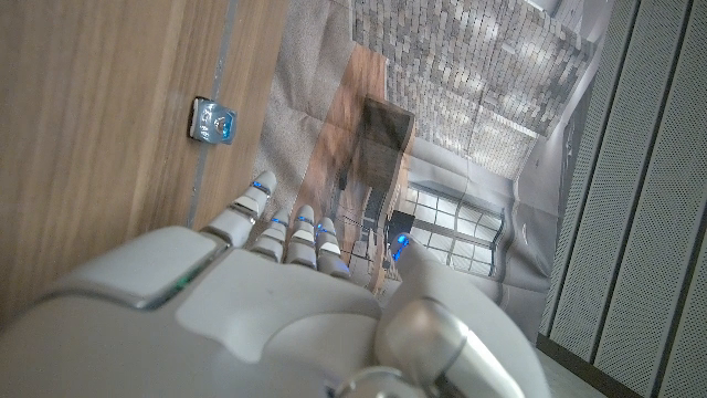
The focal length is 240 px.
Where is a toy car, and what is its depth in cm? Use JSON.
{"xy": [215, 119], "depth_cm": 20.0}
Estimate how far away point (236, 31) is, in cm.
24.0
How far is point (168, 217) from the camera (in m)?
0.187
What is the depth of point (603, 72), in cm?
132.8
